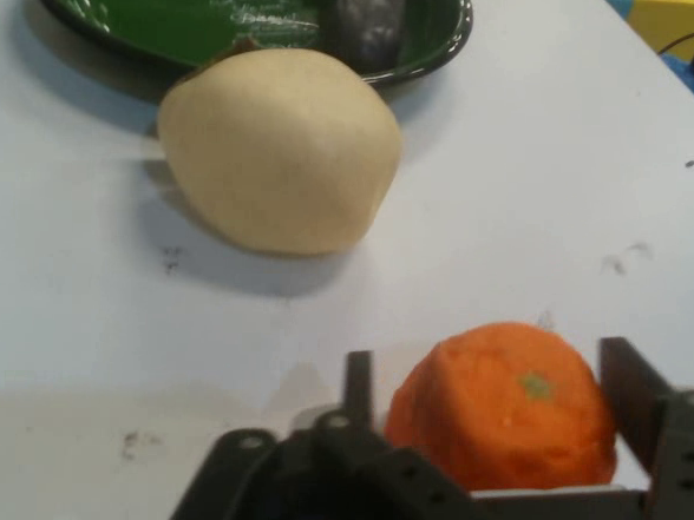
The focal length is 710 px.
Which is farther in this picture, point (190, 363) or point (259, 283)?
point (259, 283)

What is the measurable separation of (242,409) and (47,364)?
2.39 inches

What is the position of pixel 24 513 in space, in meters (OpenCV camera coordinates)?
(-0.084, 0.066, 0.189)

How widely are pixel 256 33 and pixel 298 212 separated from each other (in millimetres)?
178

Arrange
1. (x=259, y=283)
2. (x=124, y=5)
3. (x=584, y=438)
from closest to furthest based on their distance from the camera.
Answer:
(x=584, y=438), (x=259, y=283), (x=124, y=5)

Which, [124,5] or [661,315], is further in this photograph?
[124,5]

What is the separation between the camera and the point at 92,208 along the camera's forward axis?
272 mm

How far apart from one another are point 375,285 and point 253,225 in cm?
5.2

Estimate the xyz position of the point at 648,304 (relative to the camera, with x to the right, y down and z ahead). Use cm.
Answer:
(12.2, 1.8, 28.9)

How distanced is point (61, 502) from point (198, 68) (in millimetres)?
165

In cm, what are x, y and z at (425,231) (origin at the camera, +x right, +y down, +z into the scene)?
(3.3, -1.2, 29.7)

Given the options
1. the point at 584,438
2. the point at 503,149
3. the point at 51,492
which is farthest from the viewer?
the point at 503,149

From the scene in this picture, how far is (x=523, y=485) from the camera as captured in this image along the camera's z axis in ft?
0.48

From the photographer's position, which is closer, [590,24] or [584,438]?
[584,438]

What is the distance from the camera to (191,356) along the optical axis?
0.23 meters

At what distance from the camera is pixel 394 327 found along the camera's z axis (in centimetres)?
25.7

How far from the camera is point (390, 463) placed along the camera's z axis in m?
0.11

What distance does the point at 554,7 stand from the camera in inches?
19.10

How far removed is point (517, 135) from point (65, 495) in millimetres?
266

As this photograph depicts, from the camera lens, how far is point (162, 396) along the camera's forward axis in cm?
22.0

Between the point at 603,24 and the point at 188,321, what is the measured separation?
0.37 metres

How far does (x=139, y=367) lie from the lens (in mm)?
226

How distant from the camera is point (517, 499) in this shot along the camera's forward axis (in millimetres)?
111
